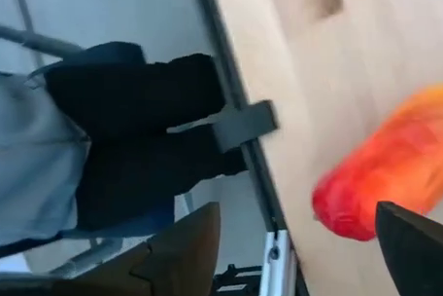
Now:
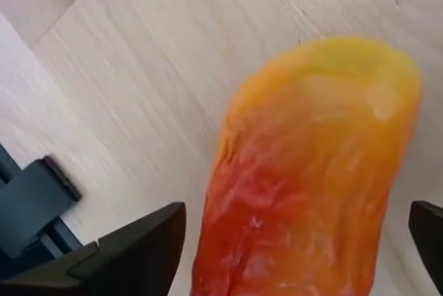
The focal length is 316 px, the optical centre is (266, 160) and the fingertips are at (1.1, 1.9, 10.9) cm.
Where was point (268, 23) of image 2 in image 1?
[431, 58]
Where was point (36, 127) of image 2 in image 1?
[270, 83]
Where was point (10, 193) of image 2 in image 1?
[238, 117]
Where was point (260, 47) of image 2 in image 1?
[421, 70]
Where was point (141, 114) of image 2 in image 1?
[333, 87]
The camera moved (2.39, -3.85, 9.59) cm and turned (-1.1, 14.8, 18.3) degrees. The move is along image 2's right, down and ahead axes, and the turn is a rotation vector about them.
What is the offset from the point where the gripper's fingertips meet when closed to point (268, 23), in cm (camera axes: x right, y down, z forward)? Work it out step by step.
In image 1: (431, 58)
Lens distortion: small, but the shift is too small to rely on once the turn is undone
Depth by eye: about 11.2 cm
Right of the camera = (x - centre x) * depth / focal length = (268 - 266) * 11.2 / 316 = 0.1 cm
Down from the camera = (y - centre y) * depth / focal length = (23 - 160) * 11.2 / 316 = -4.9 cm
Offset = (right, down, depth) - fingertips = (0.1, -4.9, 11.2) - (1.1, 1.9, 10.9) = (-1.0, -6.8, 0.3) cm
Between the fingers? no
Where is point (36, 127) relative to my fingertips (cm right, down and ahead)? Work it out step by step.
In image 1: (270, 83)
Lens distortion: small
Corrected for the turn = (270, 83) rotated by (1.1, -14.8, -18.3) degrees = (161, 89)
Disparity in x = 161 - 36 = 125 px
Pixels from centre = 161 - 266 = -105 px
Depth = (focal length * move right - pixels from centre * move ahead) / disparity = (316 * 2.39 - (-105) * 9.59) / 125 = (755.24 - (-1006.95)) / 125 = 1762.19 / 125 = 14.1 cm
Right of the camera = (x - centre x) * depth / focal length = (36 - 266) * 14.1 / 316 = -10.3 cm
Down from the camera = (y - centre y) * depth / focal length = (127 - 160) * 14.1 / 316 = -1.5 cm
Offset = (right, down, depth) - fingertips = (-10.3, -1.5, 14.1) - (1.1, 1.9, 10.9) = (-11.4, -3.4, 3.2) cm
Between the fingers? no
